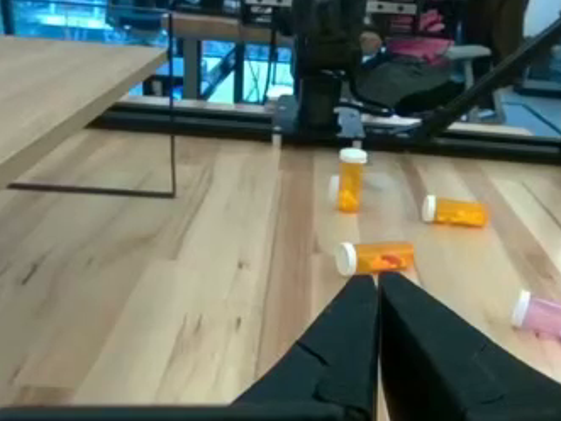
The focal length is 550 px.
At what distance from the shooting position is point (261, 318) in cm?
40.0

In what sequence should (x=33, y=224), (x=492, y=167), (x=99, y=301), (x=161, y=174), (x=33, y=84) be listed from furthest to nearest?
1. (x=492, y=167)
2. (x=161, y=174)
3. (x=33, y=224)
4. (x=99, y=301)
5. (x=33, y=84)

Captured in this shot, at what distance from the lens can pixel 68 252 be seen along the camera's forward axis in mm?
469

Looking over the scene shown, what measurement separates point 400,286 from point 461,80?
0.699 meters

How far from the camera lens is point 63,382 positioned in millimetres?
334

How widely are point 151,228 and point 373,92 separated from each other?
374 millimetres

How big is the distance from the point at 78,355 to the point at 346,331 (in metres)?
0.318

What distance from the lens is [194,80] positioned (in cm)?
217.9

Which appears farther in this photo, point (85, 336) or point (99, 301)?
point (99, 301)

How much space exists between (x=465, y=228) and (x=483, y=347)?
504 mm

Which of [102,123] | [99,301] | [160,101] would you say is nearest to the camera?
[99,301]

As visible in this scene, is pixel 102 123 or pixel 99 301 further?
pixel 102 123

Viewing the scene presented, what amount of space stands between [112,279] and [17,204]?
17.3cm

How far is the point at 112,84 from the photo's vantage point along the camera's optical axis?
14.98 inches

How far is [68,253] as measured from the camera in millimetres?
466

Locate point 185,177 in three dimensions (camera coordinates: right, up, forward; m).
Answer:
(-0.105, 0.037, 0.630)

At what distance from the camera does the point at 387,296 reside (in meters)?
0.092

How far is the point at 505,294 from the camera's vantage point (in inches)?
17.39

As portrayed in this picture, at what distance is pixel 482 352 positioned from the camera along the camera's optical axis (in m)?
0.069

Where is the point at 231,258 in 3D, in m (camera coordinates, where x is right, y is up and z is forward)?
(-0.041, -0.041, 0.473)

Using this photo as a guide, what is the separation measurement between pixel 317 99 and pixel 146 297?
40.8 cm

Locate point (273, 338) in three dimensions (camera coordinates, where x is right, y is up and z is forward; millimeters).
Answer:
(-4, -87, 378)

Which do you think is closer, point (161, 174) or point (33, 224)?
point (33, 224)
